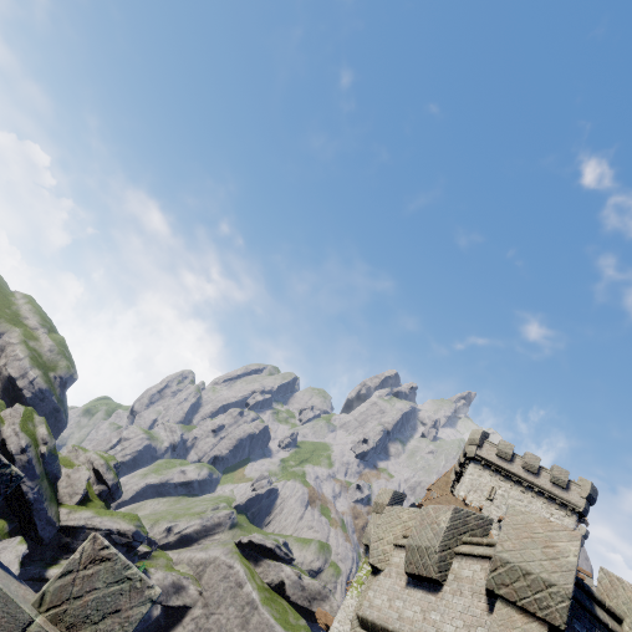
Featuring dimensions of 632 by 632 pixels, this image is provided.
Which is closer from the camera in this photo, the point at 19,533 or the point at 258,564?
the point at 19,533

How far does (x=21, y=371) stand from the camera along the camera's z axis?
66437 millimetres

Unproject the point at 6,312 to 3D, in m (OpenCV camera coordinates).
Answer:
(-59.78, -0.58, 73.57)

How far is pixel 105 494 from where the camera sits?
6016 centimetres

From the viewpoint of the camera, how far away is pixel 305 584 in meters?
64.1

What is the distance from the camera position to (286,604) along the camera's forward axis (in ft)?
201

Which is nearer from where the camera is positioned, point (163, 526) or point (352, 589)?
point (352, 589)

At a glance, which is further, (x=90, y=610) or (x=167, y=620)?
(x=167, y=620)

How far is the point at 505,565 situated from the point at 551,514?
3833 centimetres

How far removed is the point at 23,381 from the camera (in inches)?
2596

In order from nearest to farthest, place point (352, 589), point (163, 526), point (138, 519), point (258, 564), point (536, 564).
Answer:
point (536, 564)
point (352, 589)
point (138, 519)
point (258, 564)
point (163, 526)

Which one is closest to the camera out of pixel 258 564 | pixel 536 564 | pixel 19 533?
pixel 536 564

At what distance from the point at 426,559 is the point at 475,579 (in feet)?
4.55

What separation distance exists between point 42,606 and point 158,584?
65.3 m

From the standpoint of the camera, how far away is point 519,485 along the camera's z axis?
41085mm

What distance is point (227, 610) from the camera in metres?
56.8

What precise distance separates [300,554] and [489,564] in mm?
79024

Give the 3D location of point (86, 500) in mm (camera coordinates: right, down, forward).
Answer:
(-32831, 26266, 55493)

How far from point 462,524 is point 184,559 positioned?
225 ft

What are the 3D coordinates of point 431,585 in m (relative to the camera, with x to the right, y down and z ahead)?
(2.80, 6.67, 10.18)

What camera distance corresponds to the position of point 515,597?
810 cm

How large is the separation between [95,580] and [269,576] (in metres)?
68.3

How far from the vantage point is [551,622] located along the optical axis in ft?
25.4
